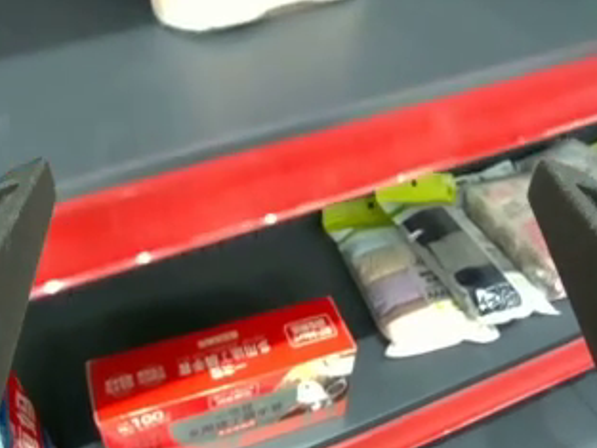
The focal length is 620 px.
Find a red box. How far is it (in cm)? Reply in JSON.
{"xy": [226, 386], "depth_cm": 55.0}
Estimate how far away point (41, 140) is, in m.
0.321
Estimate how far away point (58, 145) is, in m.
0.317
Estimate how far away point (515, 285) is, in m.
0.724
